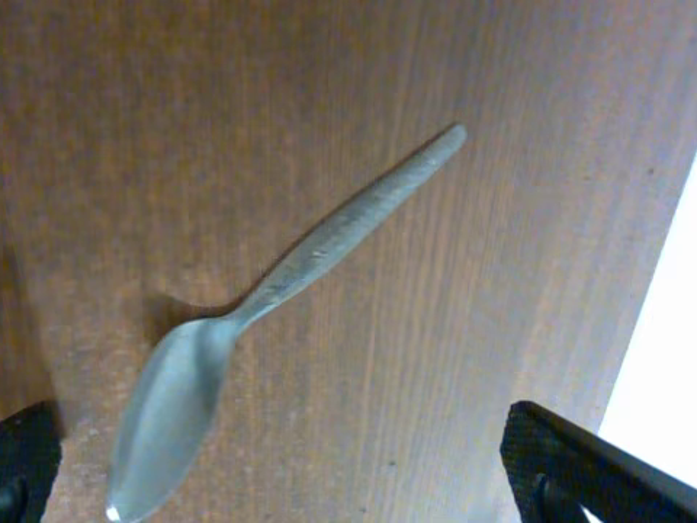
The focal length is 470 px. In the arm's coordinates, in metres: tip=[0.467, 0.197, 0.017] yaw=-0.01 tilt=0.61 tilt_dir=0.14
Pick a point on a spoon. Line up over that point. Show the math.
Spoon: pixel (167, 422)
Going straight down, the gripper lands at: (219, 368)
Offset right in the image ~ -0.014 m
Offset up in the image ~ -0.008 m
Image right, in the arm's axes = (cos(yaw), sin(yaw)) = (cos(-0.01), sin(-0.01)) = (1.000, -0.010)
Image up, in the arm's axes = (-sin(yaw), cos(yaw)) = (0.010, 1.000)
Move = offset right * image right + offset up * image up = -0.014 * (1.000, -0.010) + (-0.008) * (0.010, 1.000) = (-0.014, -0.008) m
Target = tip + move = (0.467, 0.197) + (-0.014, -0.008) = (0.453, 0.189) m
Length of the move = sqrt((-0.014)**2 + (-0.008)**2) = 0.016 m
Lined up already (within 0.02 m)? 0.016 < 0.02, so yes
